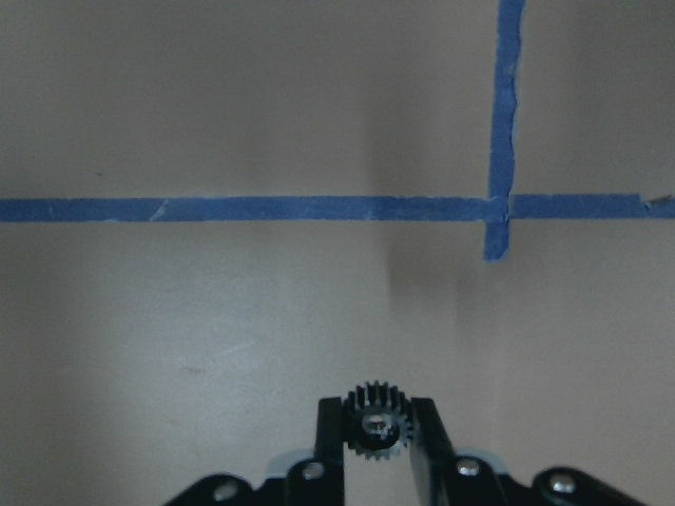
depth reading for the bearing gear ... 16 centimetres
